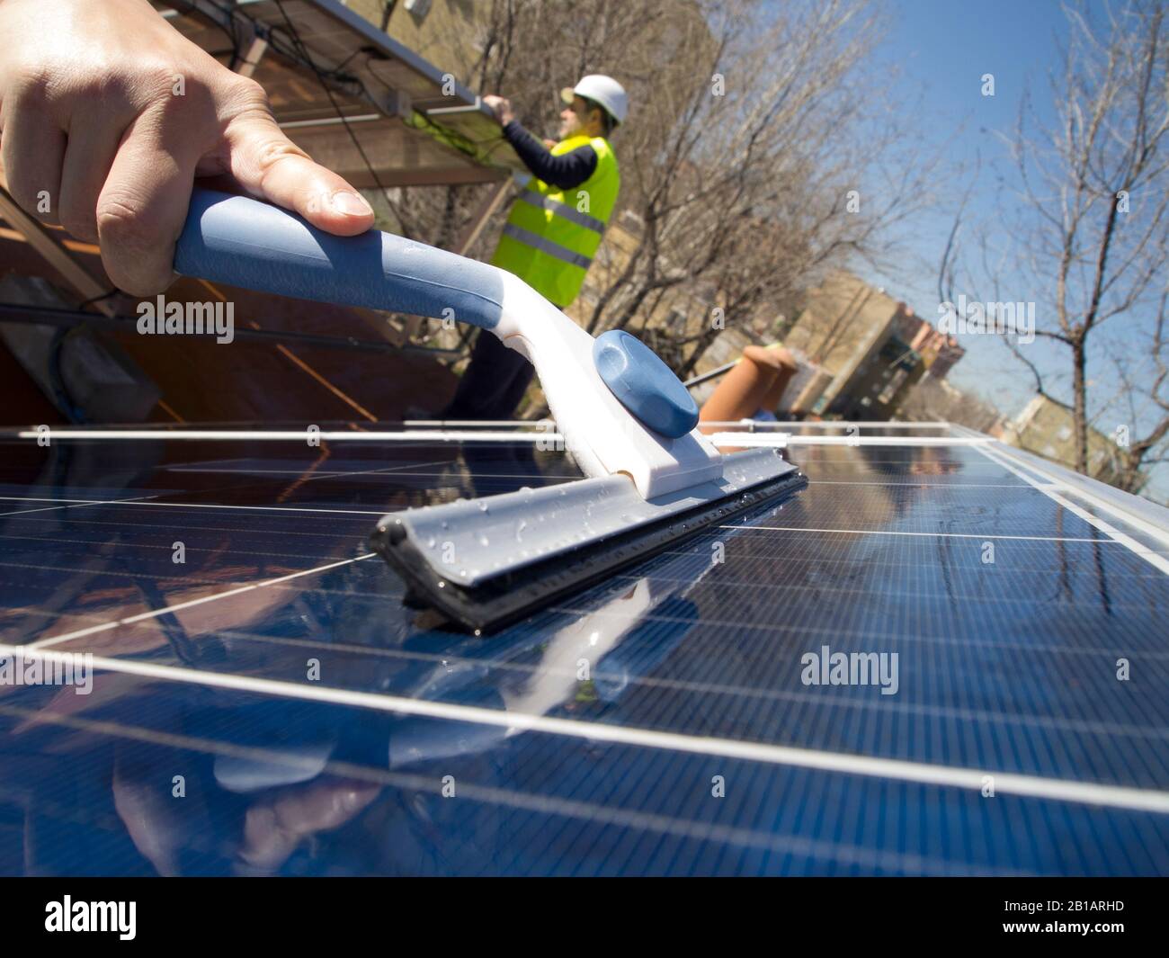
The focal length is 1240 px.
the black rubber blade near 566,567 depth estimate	26 in.
